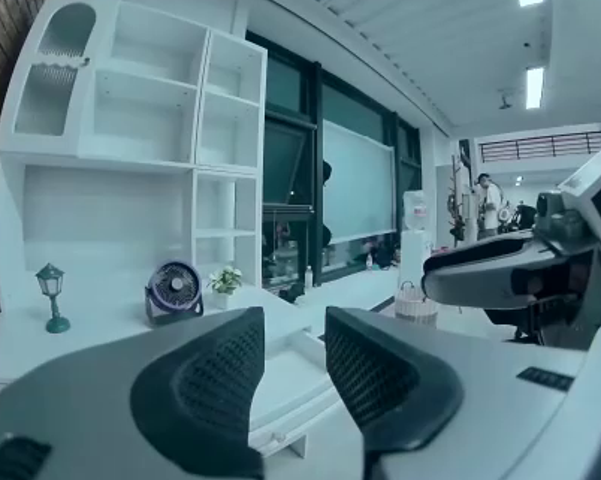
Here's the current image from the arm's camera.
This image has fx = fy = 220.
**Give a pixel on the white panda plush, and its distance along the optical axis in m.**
I can't tell, because I don't see any white panda plush.

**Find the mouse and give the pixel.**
I can't answer that: there isn't a mouse in the photo.

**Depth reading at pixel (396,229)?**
roughly 3.03 m

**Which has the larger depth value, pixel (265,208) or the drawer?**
pixel (265,208)

